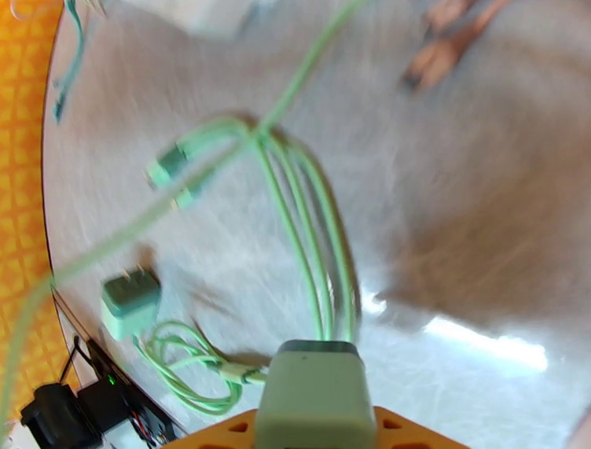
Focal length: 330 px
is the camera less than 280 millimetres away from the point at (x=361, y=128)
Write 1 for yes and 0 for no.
1
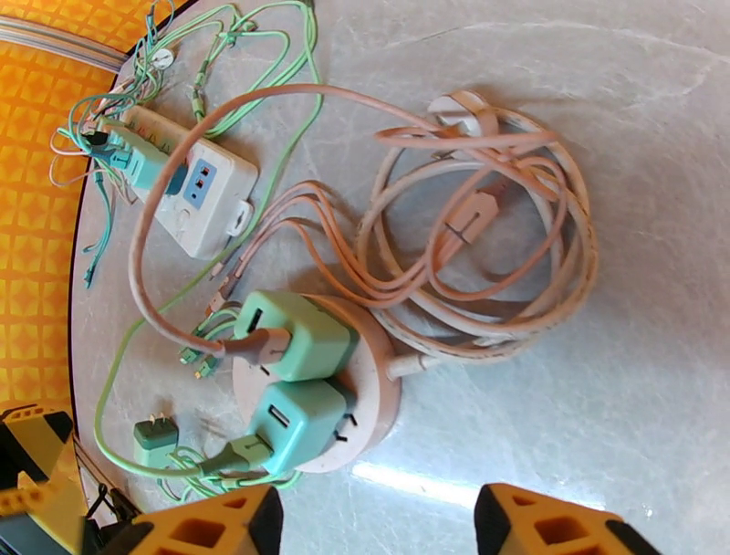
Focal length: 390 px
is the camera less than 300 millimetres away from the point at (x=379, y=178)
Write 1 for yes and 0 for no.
1
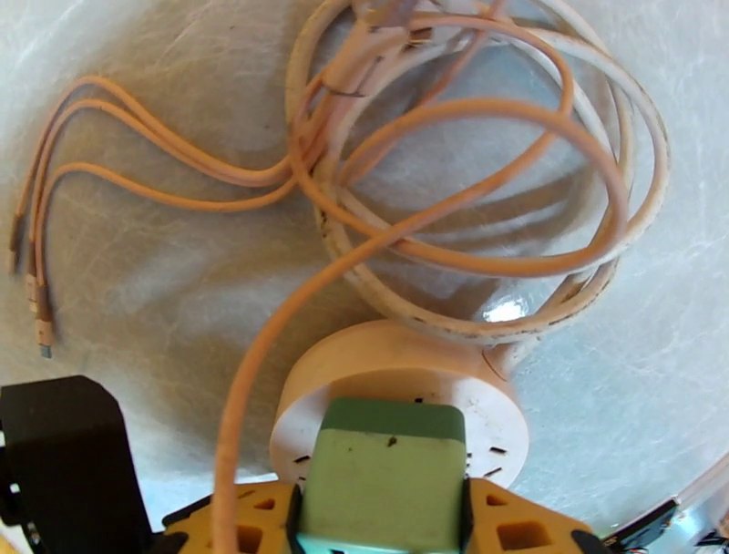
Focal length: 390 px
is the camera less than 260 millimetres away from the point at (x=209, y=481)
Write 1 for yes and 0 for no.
1
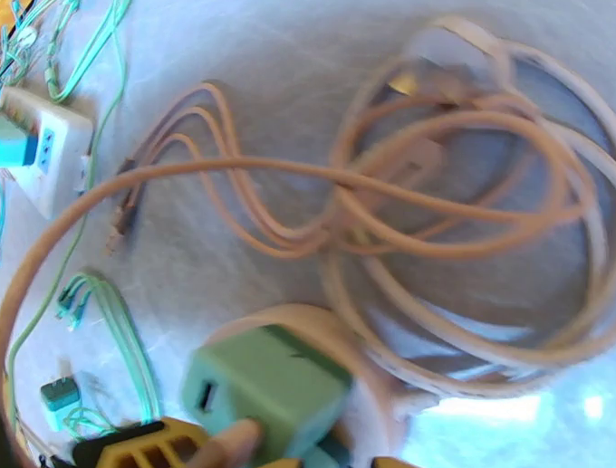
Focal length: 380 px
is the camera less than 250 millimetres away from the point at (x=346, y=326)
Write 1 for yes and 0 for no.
1
